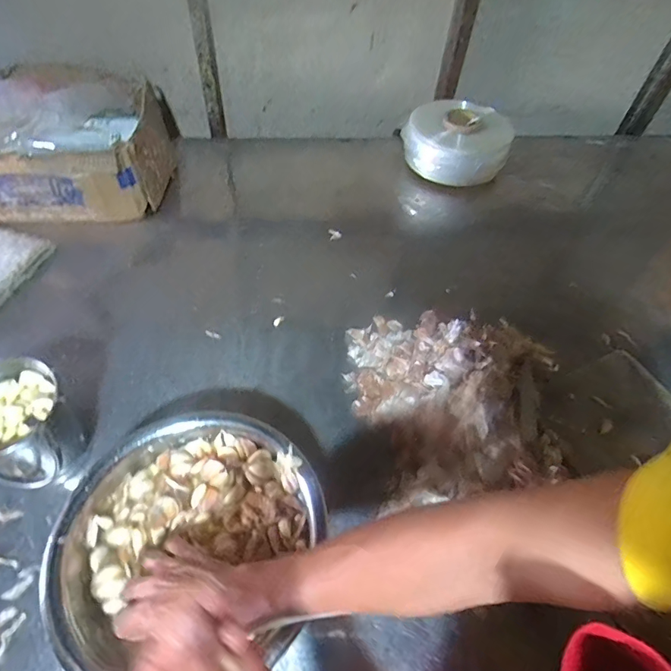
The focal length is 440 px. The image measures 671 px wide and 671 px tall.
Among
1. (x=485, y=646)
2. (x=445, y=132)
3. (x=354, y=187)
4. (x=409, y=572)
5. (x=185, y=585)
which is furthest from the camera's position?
(x=354, y=187)

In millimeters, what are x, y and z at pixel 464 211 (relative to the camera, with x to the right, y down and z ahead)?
(318, -307, 1082)

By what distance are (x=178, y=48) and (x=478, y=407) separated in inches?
39.34

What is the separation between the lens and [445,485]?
1.950 feet

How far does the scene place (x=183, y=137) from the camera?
1.170 meters

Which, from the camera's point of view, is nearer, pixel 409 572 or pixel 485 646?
pixel 409 572

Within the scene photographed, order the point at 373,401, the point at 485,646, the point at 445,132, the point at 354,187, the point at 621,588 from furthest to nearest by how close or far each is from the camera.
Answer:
the point at 354,187 → the point at 445,132 → the point at 373,401 → the point at 485,646 → the point at 621,588

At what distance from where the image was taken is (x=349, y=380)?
0.722m

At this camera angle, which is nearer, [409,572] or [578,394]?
[409,572]

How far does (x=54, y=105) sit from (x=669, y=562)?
111.1 cm

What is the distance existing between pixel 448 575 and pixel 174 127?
3.993 ft

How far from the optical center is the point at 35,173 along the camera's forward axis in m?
0.791

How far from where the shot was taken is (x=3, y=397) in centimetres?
56.2

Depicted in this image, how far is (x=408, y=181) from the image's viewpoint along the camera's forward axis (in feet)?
3.602

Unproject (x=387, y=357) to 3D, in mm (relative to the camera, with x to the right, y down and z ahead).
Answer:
(88, 38, 739)

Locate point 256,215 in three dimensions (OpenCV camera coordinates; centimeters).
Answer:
(-24.8, -37.9, 137.9)

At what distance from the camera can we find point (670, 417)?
0.717m

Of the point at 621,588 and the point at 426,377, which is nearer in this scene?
the point at 621,588

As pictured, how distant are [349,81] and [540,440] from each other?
1087 mm

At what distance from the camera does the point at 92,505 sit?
1.721 ft

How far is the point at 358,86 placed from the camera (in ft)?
4.062

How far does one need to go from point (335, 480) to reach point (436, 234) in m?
0.722

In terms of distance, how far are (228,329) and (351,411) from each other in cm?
26.7
